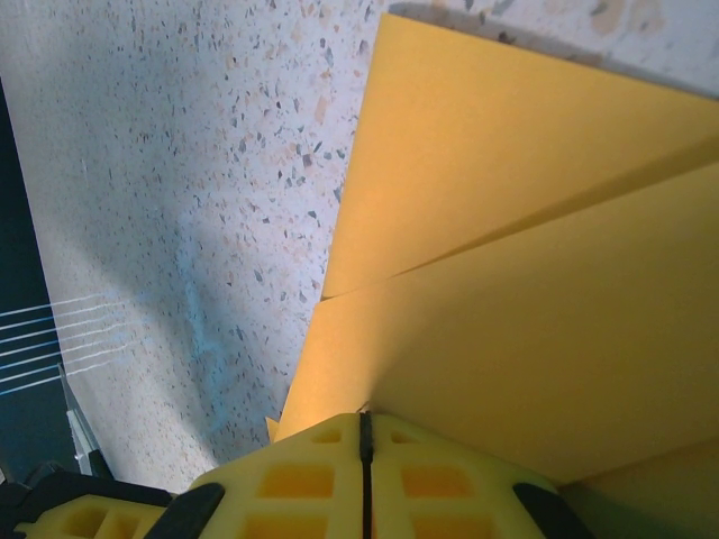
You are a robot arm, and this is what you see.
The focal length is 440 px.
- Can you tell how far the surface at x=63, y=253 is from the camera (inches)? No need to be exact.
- The depth is 15 inches.
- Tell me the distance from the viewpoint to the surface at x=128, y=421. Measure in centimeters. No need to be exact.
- I'd say 32 centimeters.
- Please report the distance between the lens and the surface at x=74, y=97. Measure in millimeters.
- It's 245 millimeters away.
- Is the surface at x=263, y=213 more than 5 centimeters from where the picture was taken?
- Yes
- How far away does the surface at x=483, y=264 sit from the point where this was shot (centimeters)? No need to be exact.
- Close to 7 centimeters.
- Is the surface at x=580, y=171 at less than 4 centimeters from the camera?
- No
